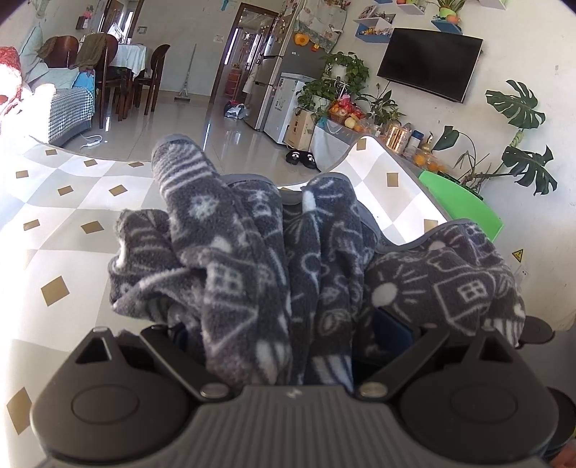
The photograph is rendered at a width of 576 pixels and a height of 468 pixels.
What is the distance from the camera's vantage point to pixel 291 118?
2249 mm

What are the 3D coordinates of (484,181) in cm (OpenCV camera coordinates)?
(106.9, -37.6, 119.9)

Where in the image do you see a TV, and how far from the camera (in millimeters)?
(430,67), 1359 millimeters

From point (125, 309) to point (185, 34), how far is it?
492.2 cm

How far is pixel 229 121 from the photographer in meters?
3.06

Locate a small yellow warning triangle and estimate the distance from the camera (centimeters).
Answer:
(518, 254), 104.1 centimeters

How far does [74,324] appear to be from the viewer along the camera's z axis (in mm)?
245

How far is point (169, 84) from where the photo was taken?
3.48 m

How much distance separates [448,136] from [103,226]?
150.0cm

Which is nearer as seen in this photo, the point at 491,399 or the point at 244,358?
the point at 491,399

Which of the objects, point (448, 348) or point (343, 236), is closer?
point (448, 348)

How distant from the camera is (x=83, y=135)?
137.7 centimetres

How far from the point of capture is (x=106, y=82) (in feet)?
4.67

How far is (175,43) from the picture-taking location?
3103mm

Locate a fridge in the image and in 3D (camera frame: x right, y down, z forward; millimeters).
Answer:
[273, 82], at (-218, -1787, 2488)

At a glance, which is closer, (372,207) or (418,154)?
(372,207)

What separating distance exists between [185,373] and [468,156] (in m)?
1.34

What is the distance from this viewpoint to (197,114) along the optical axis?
2.97m

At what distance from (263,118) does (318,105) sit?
915 millimetres

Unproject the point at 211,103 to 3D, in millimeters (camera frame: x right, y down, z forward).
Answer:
(-1353, -2378, 3798)
